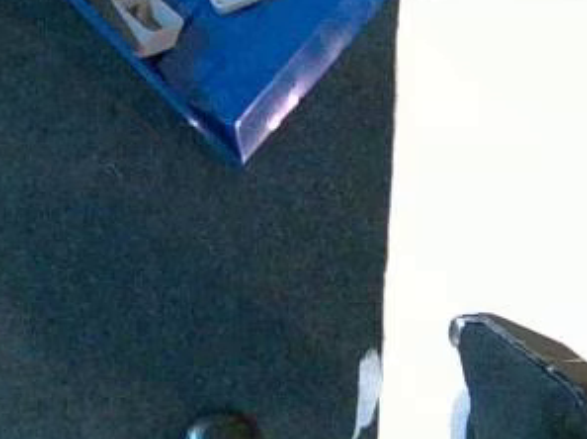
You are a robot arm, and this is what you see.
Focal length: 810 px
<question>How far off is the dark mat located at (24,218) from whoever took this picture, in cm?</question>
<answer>Approximately 67.6cm.</answer>
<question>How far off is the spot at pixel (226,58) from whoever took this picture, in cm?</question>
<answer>Approximately 71.0cm.</answer>
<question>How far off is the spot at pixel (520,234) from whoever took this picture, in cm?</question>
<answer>Approximately 75.1cm.</answer>
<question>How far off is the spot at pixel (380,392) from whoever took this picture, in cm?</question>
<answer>Approximately 72.3cm.</answer>
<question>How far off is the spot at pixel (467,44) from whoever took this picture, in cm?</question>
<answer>Approximately 75.8cm.</answer>
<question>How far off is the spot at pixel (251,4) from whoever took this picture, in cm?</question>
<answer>Approximately 71.9cm.</answer>
